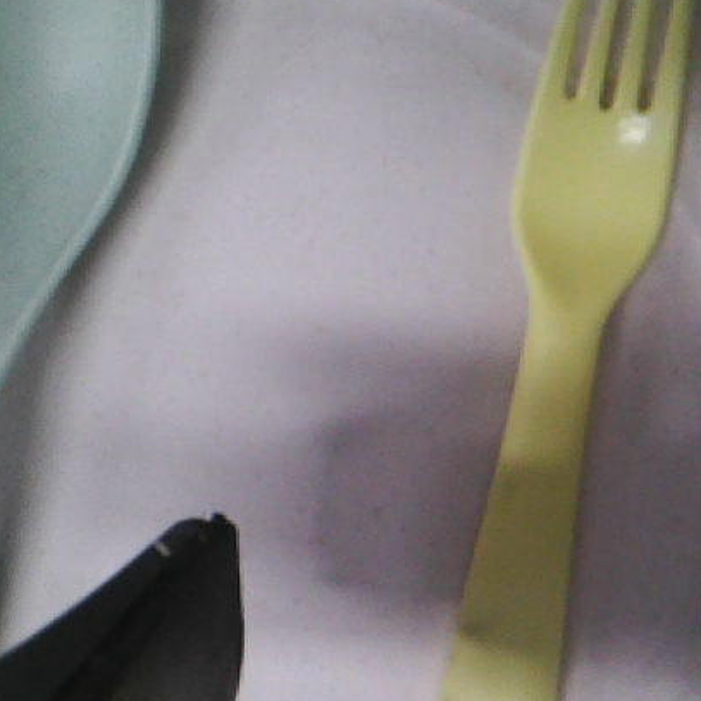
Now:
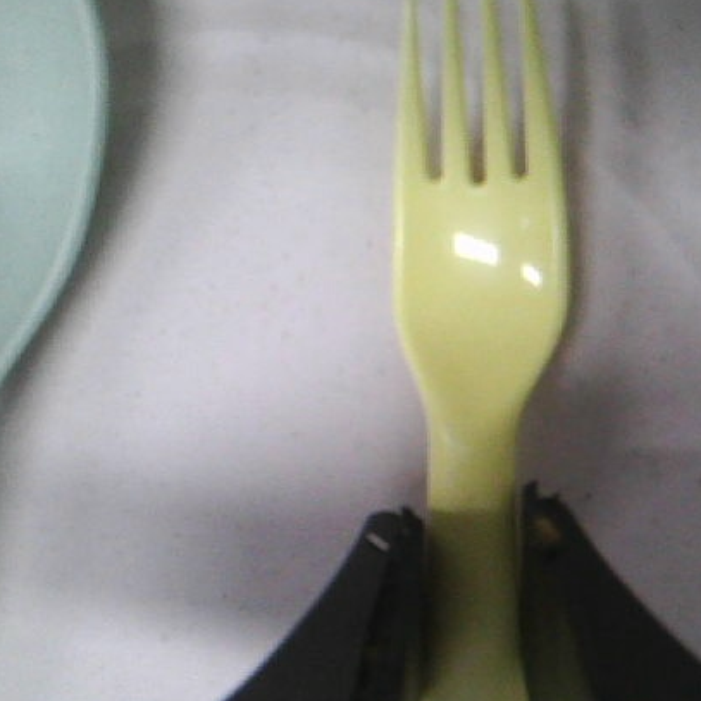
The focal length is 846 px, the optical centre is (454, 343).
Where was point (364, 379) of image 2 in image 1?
[379, 281]
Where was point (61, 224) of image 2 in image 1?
[117, 143]
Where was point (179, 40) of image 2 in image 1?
out of view
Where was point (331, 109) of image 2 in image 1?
[352, 41]
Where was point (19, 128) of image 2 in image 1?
[82, 58]
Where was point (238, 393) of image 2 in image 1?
[269, 293]
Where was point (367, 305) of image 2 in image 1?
[383, 215]
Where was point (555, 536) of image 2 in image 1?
on the gripper
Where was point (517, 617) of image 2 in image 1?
moved
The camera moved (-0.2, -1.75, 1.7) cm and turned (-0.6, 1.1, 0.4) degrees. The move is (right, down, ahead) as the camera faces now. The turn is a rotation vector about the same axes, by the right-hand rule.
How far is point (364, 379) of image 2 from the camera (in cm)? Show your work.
Same point in image 1: (379, 281)
Lens distortion: small
With the camera's turn undone = (379, 281) rotated by (0.6, -1.1, -0.4) degrees = (362, 273)
Parallax in y = 273 - 379 = -106 px
Pixels from centre = 273 - 343 = -70 px
Depth = (focal length × move down - pixels from centre × move ahead) / parallax = (846 × (-1.75) - (-70) × 1.7) / (-106) = (-1480.5 - (-119)) / (-106) = -1361.5 / (-106) = 12.8 cm
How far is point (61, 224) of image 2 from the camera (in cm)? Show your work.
Same point in image 1: (117, 143)
Lens distortion: small
With the camera's turn undone = (117, 143) rotated by (0.6, -1.1, -0.4) degrees = (96, 134)
Parallax in y = 134 - 224 = -90 px
Pixels from centre = 134 - 343 = -209 px
Depth = (focal length × move down - pixels from centre × move ahead) / parallax = (846 × (-1.75) - (-209) × 1.7) / (-90) = (-1480.5 - (-355.3)) / (-90) = -1125.2 / (-90) = 12.5 cm
